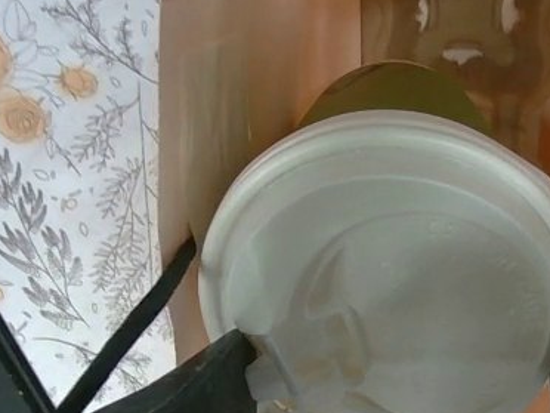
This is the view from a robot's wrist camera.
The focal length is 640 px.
### Is the takeout coffee at (389, 279) less than 7cm away from where the picture was taken? Format: JSON
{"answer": false}

### the depth at the surface at (324, 321) (cm)? Format: JSON
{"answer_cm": 13.6}

### Estimate the distance from the camera to the surface at (108, 247). (in cm) Format: JSON
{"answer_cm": 41.3}

